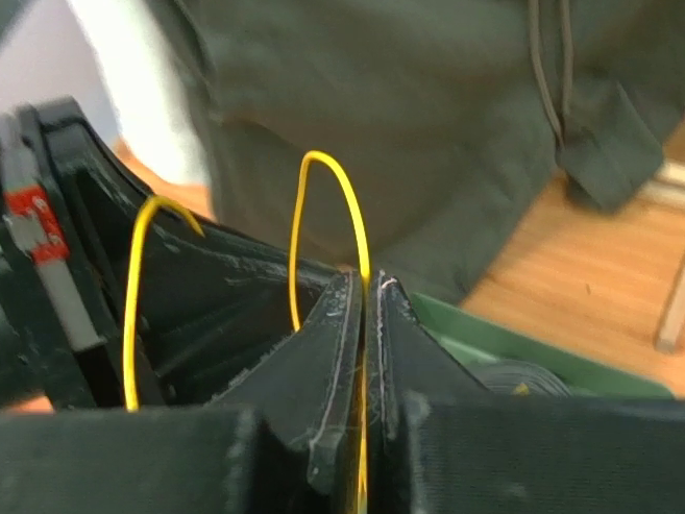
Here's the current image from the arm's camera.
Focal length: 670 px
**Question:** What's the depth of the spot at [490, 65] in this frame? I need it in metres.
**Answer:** approximately 0.420 m

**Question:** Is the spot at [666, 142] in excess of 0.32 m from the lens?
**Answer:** yes

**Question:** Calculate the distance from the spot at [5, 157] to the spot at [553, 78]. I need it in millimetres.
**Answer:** approximately 377 mm

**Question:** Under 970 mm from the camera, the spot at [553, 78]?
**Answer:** yes

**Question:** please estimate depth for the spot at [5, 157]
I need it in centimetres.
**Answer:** approximately 17.2 cm

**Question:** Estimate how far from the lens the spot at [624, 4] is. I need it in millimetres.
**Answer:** approximately 437 mm

